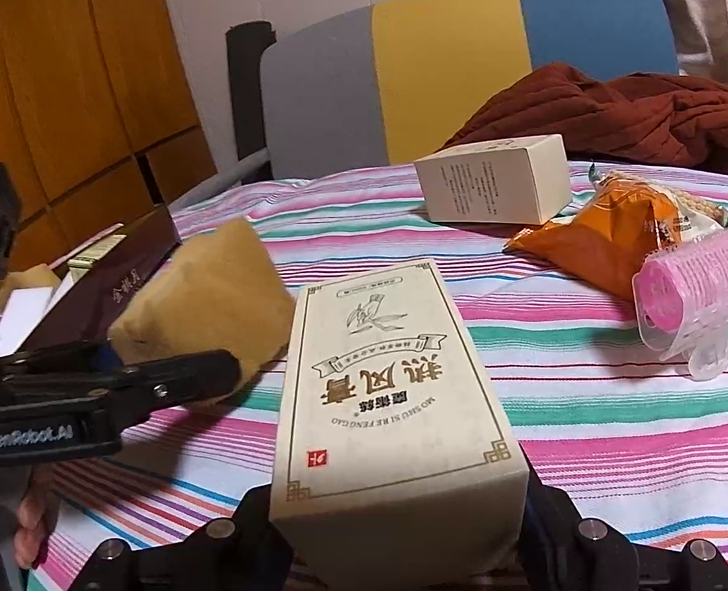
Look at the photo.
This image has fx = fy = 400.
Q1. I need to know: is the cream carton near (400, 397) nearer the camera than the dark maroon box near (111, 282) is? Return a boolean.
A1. true

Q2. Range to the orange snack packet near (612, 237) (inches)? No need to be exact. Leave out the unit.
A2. 6

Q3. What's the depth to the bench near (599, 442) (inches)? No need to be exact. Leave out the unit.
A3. 4

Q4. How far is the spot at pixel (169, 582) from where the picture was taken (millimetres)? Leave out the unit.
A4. 59

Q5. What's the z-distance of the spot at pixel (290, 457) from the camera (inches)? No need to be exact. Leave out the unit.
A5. 3

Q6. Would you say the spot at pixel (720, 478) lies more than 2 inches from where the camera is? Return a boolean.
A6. true

